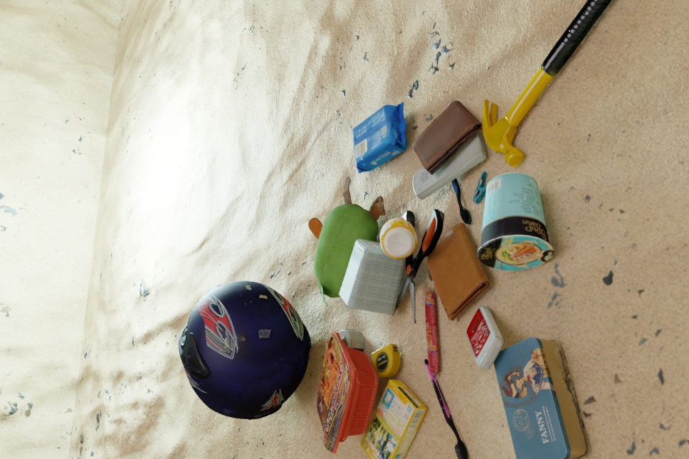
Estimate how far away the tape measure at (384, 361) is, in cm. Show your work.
Edges: (387, 344), (387, 378)
Real size ≈ 6.1 cm
Apparent size = 378 - 344 = 34 px
Focal length ≈ 650 px
Depth = focal length · real size / apparent size = 650 · 6.1 / 34 = 116.6 cm
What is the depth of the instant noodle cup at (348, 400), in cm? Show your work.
Edges: (354, 347), (333, 453)
Real size ≈ 19.3 cm
Apparent size = √((354 - 333)² + (453 - 347)²) = 108 px
Depth = focal length · real size / apparent size = 650 · 19.3 / 108 = 116.2 cm
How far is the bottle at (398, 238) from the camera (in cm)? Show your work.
Edges: (398, 217), (398, 259)
Real size ≈ 7.1 cm
Apparent size = 259 - 217 = 42 px
Depth = focal length · real size / apparent size = 650 · 7.1 / 42 = 109.9 cm
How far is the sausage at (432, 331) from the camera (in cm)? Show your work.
Edges: (429, 288), (435, 374)
Real size ≈ 14.7 cm
Apparent size = √((435 - 429)² + (374 - 288)²) = 86 px
Depth = focal length · real size / apparent size = 650 · 14.7 / 86 = 111.1 cm
